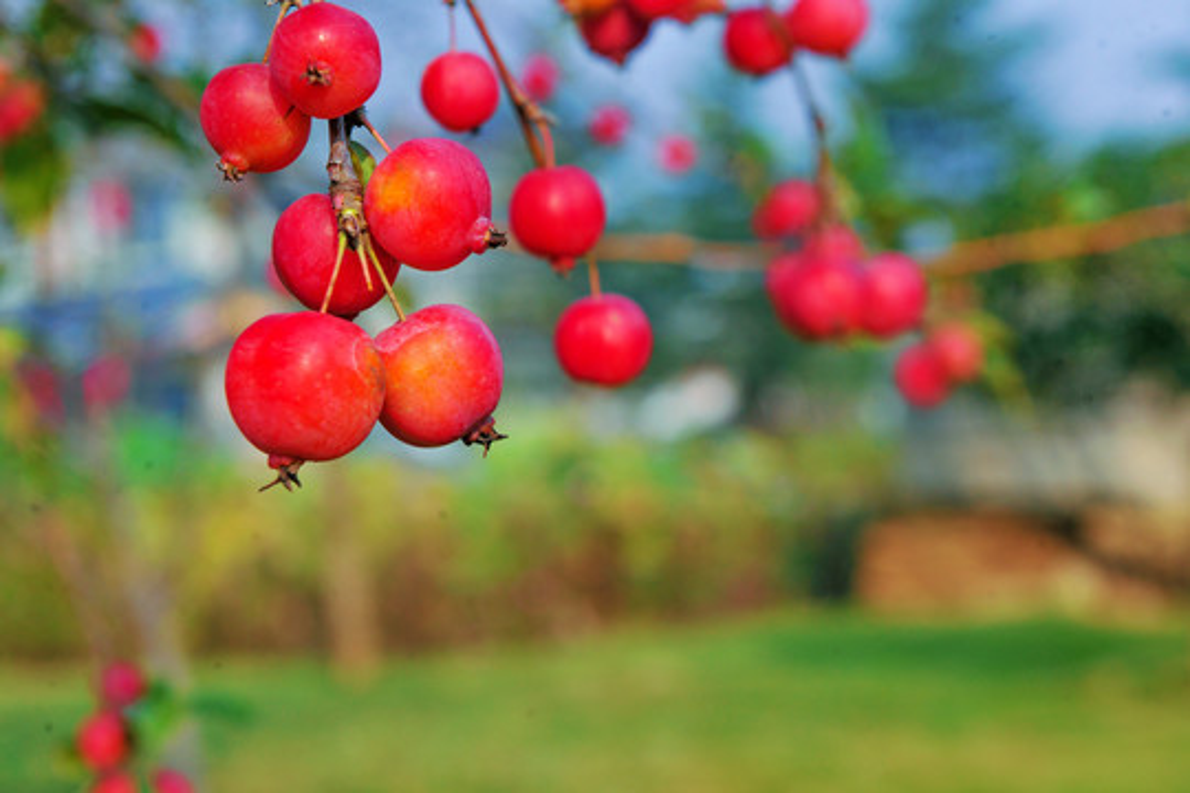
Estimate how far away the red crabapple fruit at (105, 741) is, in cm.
67.8
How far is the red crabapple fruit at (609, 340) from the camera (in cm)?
41.6
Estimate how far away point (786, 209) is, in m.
1.479
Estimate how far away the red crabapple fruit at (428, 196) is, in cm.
29.6
